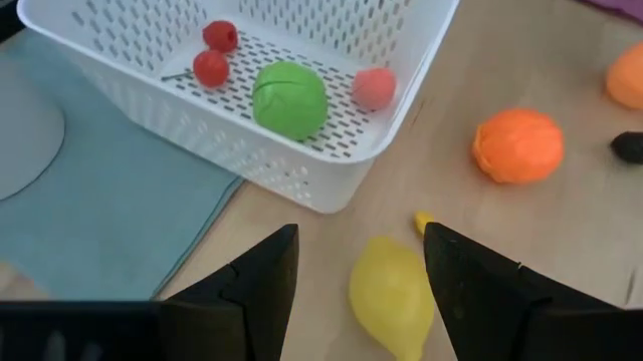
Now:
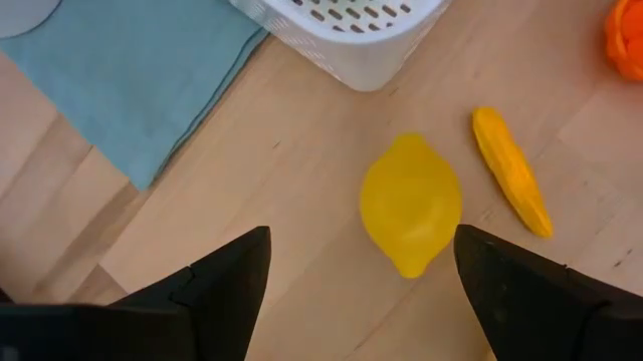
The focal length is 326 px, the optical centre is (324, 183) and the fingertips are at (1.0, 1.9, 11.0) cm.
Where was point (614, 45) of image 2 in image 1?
[483, 163]
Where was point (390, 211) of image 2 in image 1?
[381, 298]
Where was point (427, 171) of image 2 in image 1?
[401, 258]
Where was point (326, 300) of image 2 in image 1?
out of view
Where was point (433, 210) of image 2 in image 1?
[412, 295]
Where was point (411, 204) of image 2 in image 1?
[396, 287]
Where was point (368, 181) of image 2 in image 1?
[355, 278]
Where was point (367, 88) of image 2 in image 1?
[333, 209]
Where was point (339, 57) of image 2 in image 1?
[323, 181]
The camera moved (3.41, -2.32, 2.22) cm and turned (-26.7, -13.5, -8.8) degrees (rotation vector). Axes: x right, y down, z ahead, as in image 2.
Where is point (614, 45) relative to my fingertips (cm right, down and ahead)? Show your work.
In image 1: (483, 163)
Lens distortion: small
Corrected for the turn = (483, 163) rotated by (26.7, 13.5, 8.8) degrees = (644, 16)
Shift in x = 644 − 614 = 30 px
Pixels from centre = 644 − 324 = 320 px
Depth = (focal length × move right − pixels from centre × move ahead) ÷ shift = (326 × 3.41 − 320 × 2.22) ÷ 30 = (1111.66 − 710.4) ÷ 30 = 401.26 ÷ 30 = 13.4 cm
Right of the camera ≈ 12.1 cm
Down from the camera ≈ -5.7 cm
From the fingertips = (right, down, depth) − fingertips = (12.1, -5.7, 13.4) − (1.0, 1.9, 11.0) = (11.1, -7.6, 2.4) cm
Would closing now pinch that exact spot? no
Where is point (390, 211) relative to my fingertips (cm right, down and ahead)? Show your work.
In image 1: (381, 298)
Lens distortion: small
Corrected for the turn = (381, 298) rotated by (26.7, 13.5, 8.8) degrees = (453, 157)
Shift in x = 453 − 390 = 63 px
Pixels from centre = 453 − 324 = 129 px
Depth = (focal length × move right − pixels from centre × move ahead) ÷ shift = (326 × 3.41 − 129 × 2.22) ÷ 63 = (1111.66 − 286.38) ÷ 63 = 825.28 ÷ 63 = 13.1 cm
Right of the camera = (x − centre x) × depth ÷ focal length = (390 − 324) × 13.1 ÷ 326 = 2.7 cm
Down from the camera = (y − centre y) × depth ÷ focal length = (211 − 183) × 13.1 ÷ 326 = 1.1 cm
From the fingertips = (right, down, depth) − fingertips = (2.7, 1.1, 13.1) − (1.0, 1.9, 11.0) = (1.7, -0.8, 2.1) cm
Would closing now pinch that exact spot? no
